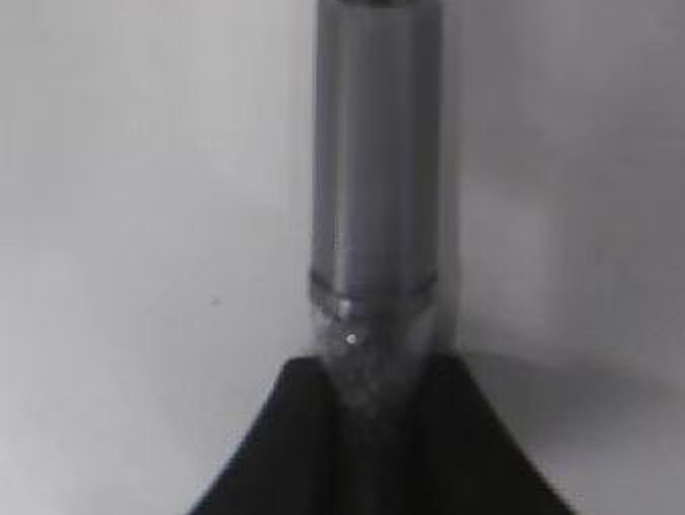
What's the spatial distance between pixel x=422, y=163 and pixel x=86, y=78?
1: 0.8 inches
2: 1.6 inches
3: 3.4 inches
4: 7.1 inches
2
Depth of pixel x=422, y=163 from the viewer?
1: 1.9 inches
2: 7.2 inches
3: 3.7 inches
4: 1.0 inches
3
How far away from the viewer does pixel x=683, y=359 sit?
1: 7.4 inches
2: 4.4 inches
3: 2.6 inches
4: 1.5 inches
2
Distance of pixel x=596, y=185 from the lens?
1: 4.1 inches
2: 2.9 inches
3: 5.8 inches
1
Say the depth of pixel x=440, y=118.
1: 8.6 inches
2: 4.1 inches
2
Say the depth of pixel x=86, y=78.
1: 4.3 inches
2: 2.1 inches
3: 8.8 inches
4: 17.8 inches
1
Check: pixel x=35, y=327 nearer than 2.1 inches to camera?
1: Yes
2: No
2
